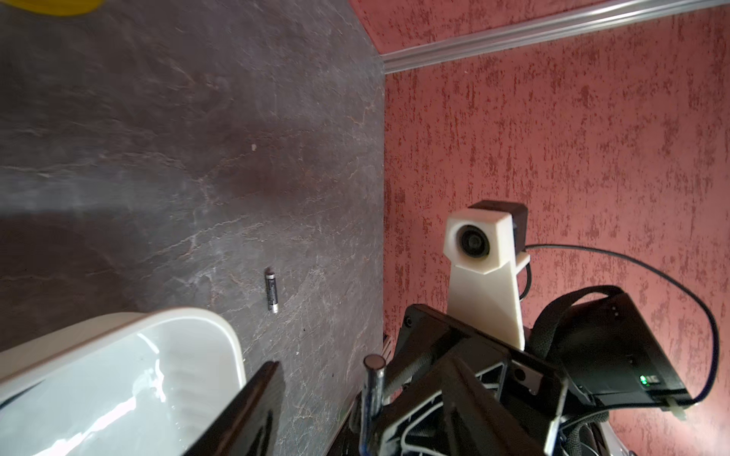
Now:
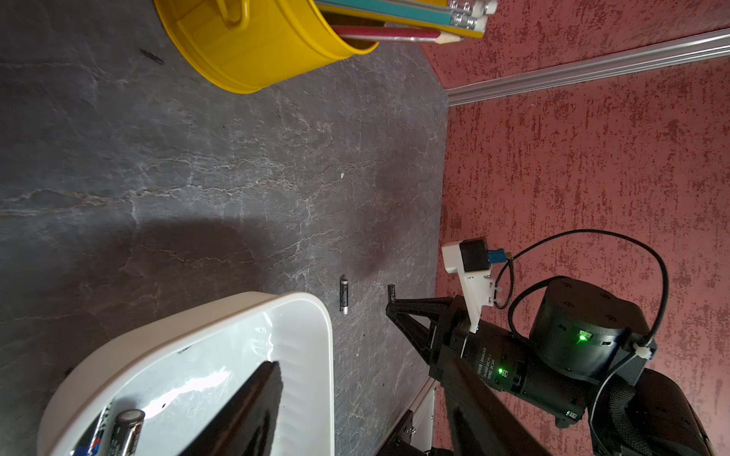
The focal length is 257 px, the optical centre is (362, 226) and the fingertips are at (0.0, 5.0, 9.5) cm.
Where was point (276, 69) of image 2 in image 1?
out of view
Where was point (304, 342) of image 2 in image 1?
[205, 365]
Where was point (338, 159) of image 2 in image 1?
[246, 126]
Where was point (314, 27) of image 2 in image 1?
out of view
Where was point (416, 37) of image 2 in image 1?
out of view
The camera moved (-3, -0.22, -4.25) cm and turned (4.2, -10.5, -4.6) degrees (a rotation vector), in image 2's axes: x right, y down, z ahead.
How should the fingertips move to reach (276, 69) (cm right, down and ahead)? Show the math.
Same point in image 1: out of view, so can't triangulate
Depth by eye ≈ 16.5 cm
Right of the camera ≈ -5.5 cm
Down from the camera ≈ -9.4 cm
From the fingertips = (right, down, depth) − fingertips = (-5.5, -9.4, 16.5) − (0.0, 5.0, 9.5) = (-5.5, -14.4, 7.0) cm
Would closing now pinch that exact spot? no
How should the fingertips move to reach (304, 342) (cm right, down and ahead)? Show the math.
Same point in image 1: (205, 365)
Lens distortion: small
With the camera's turn undone = (205, 365) rotated by (-4.2, 10.5, 4.6) degrees = (249, 365)
Parallax in x = 249 − 304 = -55 px
Pixels from centre = 249 − 362 = -113 px
Depth = (focal length × move right − pixels from centre × move ahead) ÷ parallax = (257 × (-3) − (-113) × (-4.25)) ÷ (-55) = (-771 − 480.25) ÷ (-55) = -1251.25 ÷ (-55) = 22.8 cm
Right of the camera ≈ -5.1 cm
Down from the camera ≈ 9.6 cm
From the fingertips = (right, down, depth) − fingertips = (-5.1, 9.6, 22.8) − (0.0, 5.0, 9.5) = (-5.1, 4.6, 13.3) cm
Would closing now pinch that exact spot? no
